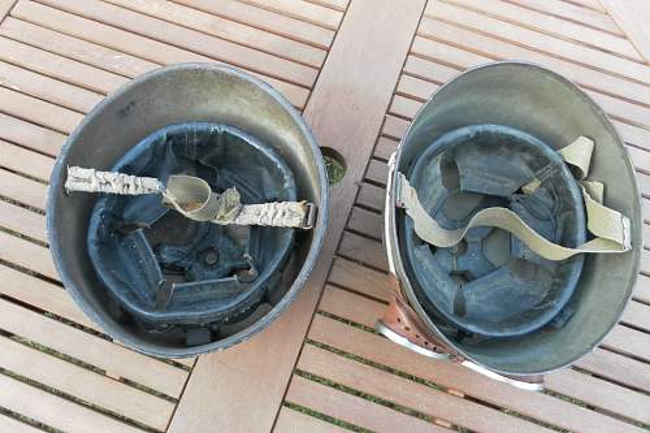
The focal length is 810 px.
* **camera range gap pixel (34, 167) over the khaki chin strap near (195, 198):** 13 cm
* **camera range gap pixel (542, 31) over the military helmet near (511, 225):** 17 cm
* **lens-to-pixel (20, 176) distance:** 80 cm
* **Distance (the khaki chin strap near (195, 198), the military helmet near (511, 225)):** 28 cm
